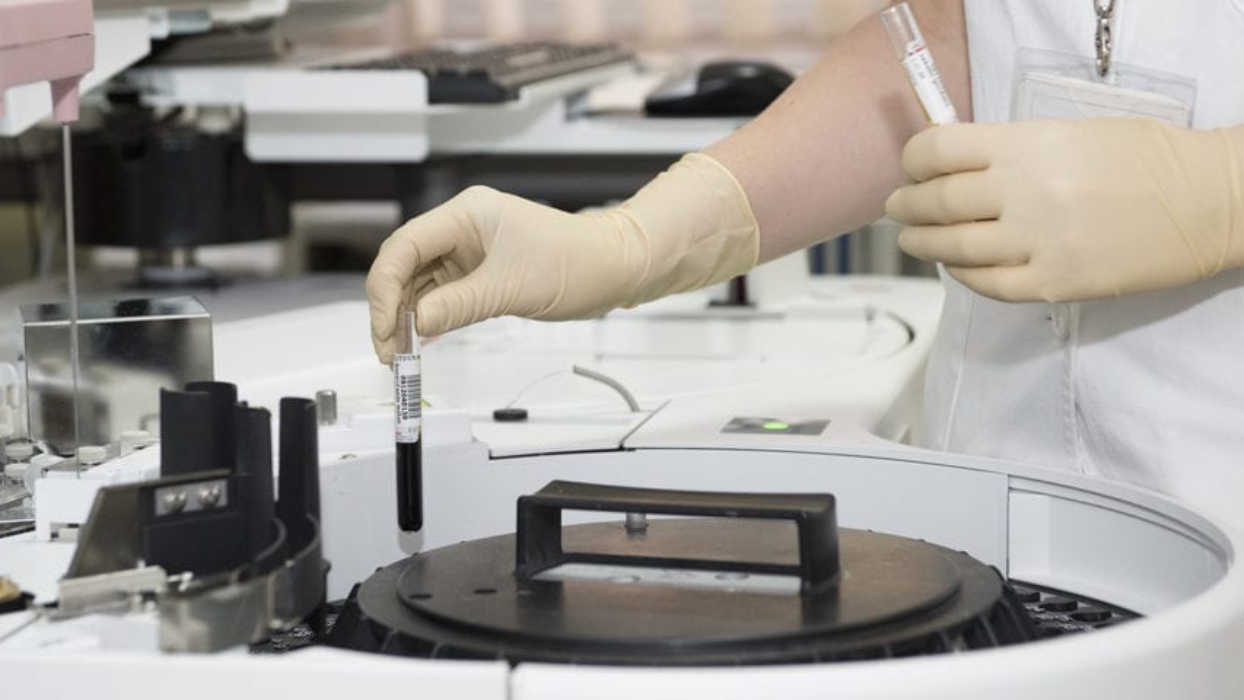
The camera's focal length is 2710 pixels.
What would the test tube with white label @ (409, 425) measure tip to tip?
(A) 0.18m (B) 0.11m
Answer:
B
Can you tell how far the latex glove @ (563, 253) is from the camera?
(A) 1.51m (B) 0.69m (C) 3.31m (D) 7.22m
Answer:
A
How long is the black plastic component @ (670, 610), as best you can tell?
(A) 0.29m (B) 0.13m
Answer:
A
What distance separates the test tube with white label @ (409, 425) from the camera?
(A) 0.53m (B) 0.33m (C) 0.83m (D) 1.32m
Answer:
D
